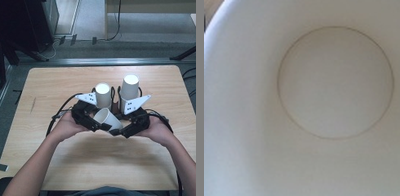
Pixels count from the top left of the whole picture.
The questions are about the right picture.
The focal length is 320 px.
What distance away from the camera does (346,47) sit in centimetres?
11.9

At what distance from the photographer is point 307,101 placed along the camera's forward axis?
0.126 m

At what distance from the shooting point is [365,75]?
0.120 metres

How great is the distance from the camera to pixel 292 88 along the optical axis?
12.6 centimetres

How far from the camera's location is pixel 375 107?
11.9 centimetres

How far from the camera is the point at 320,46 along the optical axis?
12.1 cm
